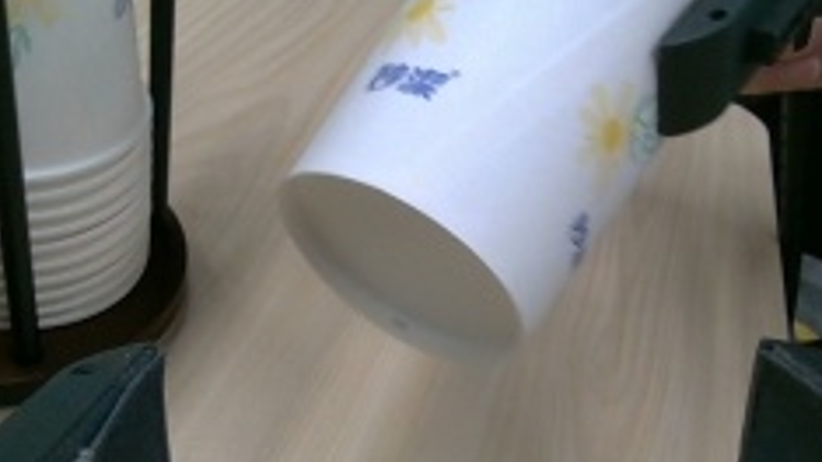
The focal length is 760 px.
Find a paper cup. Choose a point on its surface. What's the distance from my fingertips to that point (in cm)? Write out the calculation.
Where the fingertips would meet: pixel (446, 386), depth ≈ 11.4 cm
Paper cup: pixel (480, 148), depth ≈ 13.0 cm
Ahead = object depth - fingertip depth = 13.0 - 11.4 = 1.6 cm
Right of the fingertips ≈ 0.7 cm
Down from the fingertips ≈ -4.0 cm
Total distance = sqrt(ahead^2 + right^2 + down^2) = sqrt(1.6^2 + 0.7^2 + (-4.0)^2) = 4.4 cm
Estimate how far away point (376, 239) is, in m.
0.144
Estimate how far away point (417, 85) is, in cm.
13.4
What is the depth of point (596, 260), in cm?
32.0
